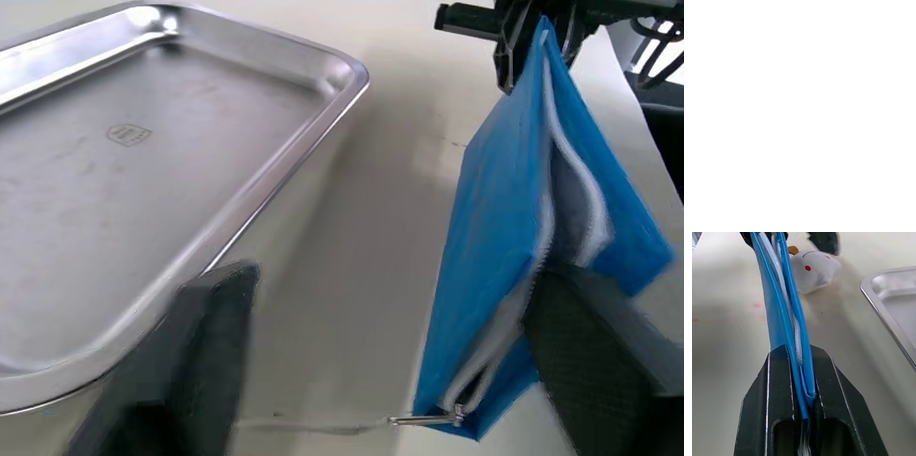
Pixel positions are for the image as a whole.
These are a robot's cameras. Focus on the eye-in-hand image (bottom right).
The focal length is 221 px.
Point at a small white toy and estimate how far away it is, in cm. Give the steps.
Position in the image: (816, 267)
Opposite edges: (809, 250), (823, 286)
Span in pixels = sqrt((823 - 809)^2 + (286 - 250)^2) = 39 px
True span: about 4.6 cm
Depth = focal length * true span / span in pixels = 221 * 4.6 / 39 = 26.1 cm
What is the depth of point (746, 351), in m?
0.220
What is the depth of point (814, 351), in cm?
8.2
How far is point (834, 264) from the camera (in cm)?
26.3
